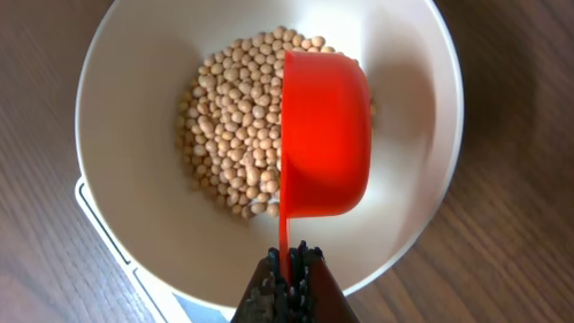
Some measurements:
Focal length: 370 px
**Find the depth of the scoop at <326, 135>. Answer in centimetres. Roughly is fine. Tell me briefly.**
The scoop at <326, 135> lies at roughly 12 cm from the camera.

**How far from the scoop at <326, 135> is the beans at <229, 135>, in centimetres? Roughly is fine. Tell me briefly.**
The beans at <229, 135> and the scoop at <326, 135> are 10 cm apart.

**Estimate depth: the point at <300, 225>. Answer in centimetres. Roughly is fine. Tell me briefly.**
The point at <300, 225> sits 21 cm from the camera.

